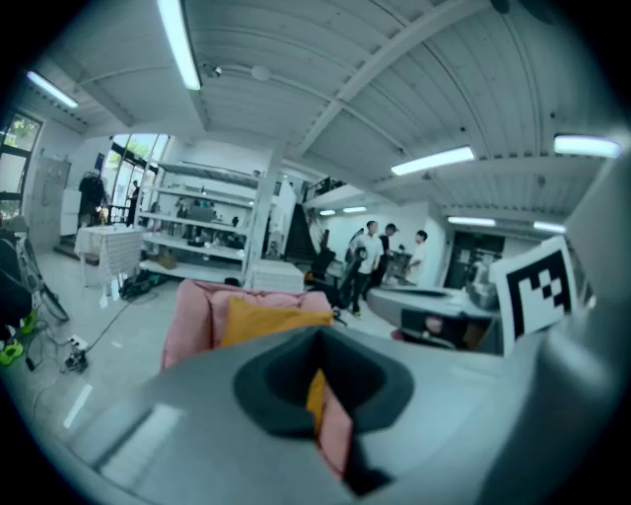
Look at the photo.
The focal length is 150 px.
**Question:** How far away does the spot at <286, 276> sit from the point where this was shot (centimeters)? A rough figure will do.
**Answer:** 164

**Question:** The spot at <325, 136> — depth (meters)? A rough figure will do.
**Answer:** 2.10

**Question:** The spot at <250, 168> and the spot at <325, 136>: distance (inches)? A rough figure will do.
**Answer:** 115

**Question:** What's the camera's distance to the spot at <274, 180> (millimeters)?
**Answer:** 2468

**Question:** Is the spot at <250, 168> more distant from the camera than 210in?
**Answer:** no

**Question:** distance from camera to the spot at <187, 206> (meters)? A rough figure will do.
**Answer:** 1.80

